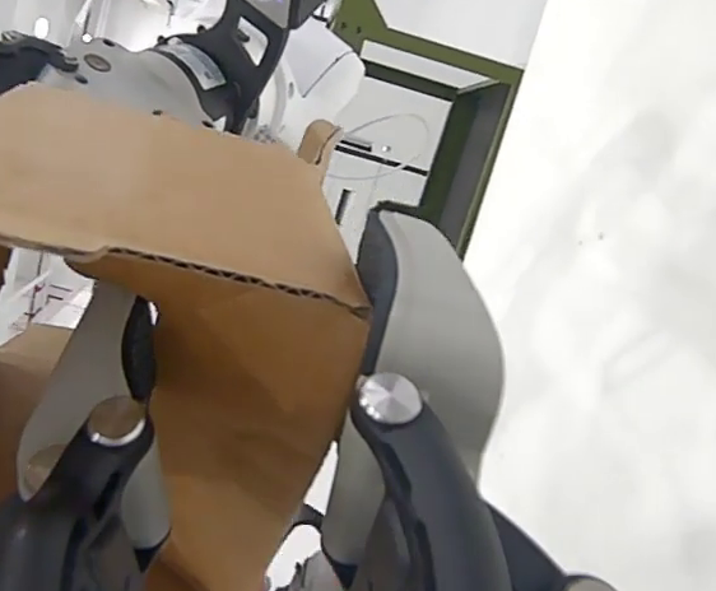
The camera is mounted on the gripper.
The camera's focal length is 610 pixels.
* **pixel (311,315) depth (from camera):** 10.3 cm
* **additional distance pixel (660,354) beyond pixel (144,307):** 25.1 cm
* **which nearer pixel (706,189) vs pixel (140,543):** Pixel (140,543)
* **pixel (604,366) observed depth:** 40.5 cm
